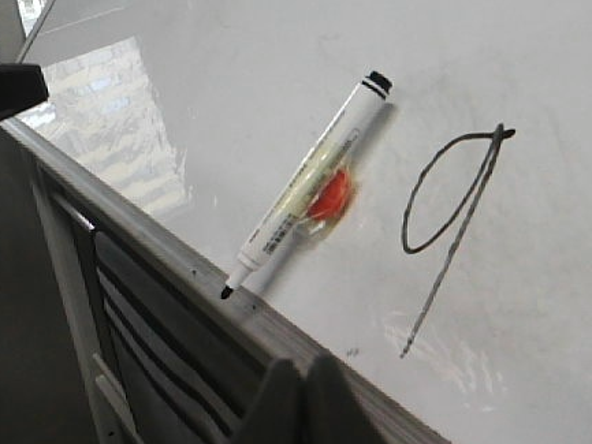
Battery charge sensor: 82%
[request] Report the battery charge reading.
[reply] The battery charge is 82%.
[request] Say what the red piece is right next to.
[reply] the white marker
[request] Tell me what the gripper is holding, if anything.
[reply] The gripper isn't holding anything.
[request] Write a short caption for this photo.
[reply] A white marker with a black end and a thin looped wire lie on a shiny pale surface.
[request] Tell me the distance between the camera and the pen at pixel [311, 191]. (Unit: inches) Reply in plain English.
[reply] In camera coordinates, the pen at pixel [311, 191] has a depth of 13.2 inches.
